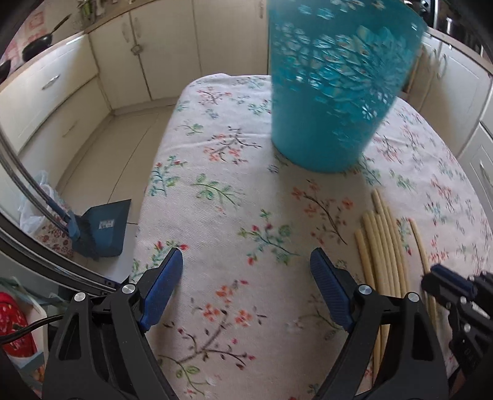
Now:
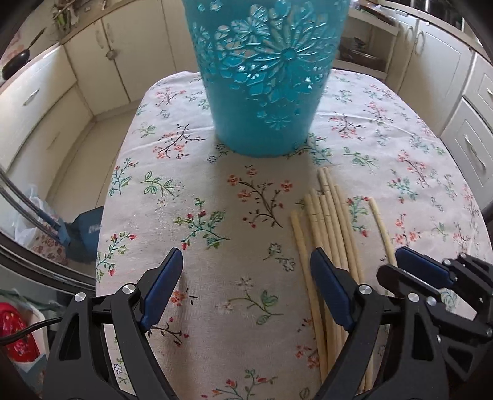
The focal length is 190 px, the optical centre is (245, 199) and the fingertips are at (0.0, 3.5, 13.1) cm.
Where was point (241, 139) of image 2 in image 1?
[306, 152]
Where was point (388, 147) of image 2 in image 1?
[423, 172]
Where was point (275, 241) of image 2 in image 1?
[341, 258]
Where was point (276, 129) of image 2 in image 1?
[345, 147]
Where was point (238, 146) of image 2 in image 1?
[300, 159]
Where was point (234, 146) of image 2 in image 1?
[296, 157]
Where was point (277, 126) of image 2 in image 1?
[346, 145]
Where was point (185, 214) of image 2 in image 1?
[250, 226]
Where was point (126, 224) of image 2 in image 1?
[174, 231]
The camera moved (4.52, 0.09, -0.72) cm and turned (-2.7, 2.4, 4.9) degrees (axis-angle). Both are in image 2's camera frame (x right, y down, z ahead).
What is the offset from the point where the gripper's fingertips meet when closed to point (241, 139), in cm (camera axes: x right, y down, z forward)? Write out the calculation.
In image 1: (306, 152)
Lens distortion: too large to triangulate
Depth ~ 15.5 cm
Right of the camera ~ -0.3 cm
Down from the camera ~ -5.1 cm
From the fingertips = (right, down, depth) - fingertips = (-0.3, -5.1, 15.5) - (0.0, 3.5, 13.1) = (-0.3, -8.6, 2.4) cm
Between the fingers? no
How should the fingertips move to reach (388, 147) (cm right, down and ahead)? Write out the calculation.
In image 1: (423, 172)
Lens distortion: too large to triangulate
Depth ~ 17.7 cm
Right of the camera ~ 17.5 cm
Down from the camera ~ -6.4 cm
From the fingertips = (right, down, depth) - fingertips = (17.5, -6.4, 17.7) - (0.0, 3.5, 13.1) = (17.5, -9.9, 4.6) cm
Between the fingers? no
